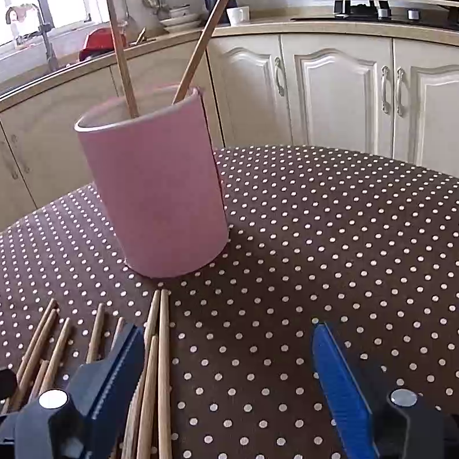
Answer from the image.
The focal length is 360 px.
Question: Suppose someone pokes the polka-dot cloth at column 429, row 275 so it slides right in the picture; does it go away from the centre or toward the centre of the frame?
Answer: away from the centre

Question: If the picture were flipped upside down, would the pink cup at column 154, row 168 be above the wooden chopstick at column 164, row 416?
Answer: no

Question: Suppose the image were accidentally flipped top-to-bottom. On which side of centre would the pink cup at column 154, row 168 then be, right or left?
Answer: left

